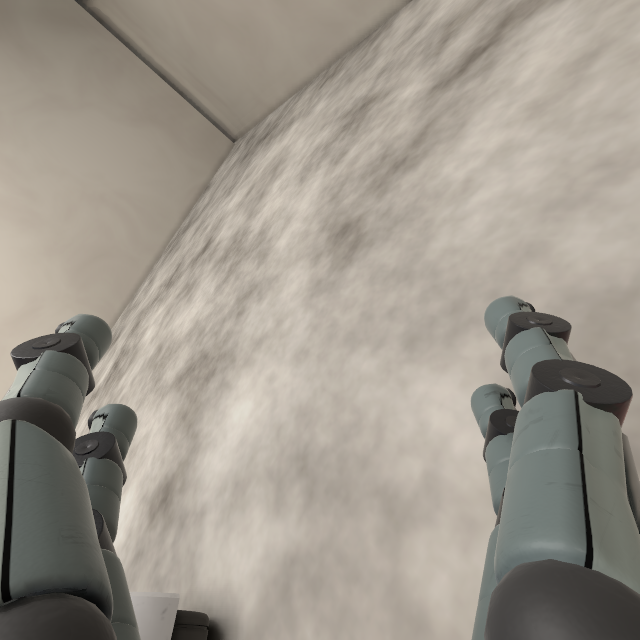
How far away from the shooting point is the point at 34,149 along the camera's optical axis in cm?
215.5

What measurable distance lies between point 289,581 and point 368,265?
422mm

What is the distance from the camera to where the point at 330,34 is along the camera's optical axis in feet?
4.71

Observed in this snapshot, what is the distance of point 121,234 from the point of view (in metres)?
2.46

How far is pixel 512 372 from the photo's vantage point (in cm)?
9.3

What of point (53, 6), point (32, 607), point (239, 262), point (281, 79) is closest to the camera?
point (32, 607)

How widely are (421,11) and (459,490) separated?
127.0 cm

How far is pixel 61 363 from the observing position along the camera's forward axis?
0.297 ft

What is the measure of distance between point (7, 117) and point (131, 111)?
26.26 inches

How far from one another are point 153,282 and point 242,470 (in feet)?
6.37

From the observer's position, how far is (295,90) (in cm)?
185.8

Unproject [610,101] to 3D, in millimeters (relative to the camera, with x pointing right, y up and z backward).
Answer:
(313, 236, -385)

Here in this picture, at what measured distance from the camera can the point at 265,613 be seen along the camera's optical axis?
37.7cm

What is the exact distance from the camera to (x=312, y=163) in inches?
41.39

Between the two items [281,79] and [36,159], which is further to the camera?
[36,159]

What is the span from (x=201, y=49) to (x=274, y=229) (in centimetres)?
166.3

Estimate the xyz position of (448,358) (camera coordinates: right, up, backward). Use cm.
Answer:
(13.3, -4.0, -37.1)

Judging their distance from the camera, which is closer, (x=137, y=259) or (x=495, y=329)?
(x=495, y=329)

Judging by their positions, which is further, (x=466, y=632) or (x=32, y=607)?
(x=466, y=632)

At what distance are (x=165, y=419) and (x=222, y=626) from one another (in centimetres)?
54.5

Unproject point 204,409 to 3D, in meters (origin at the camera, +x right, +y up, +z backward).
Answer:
(-0.239, -0.185, -0.740)

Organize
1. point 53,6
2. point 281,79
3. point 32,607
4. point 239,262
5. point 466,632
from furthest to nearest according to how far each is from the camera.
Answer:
point 53,6 > point 281,79 > point 239,262 > point 466,632 > point 32,607

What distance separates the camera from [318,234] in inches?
30.13
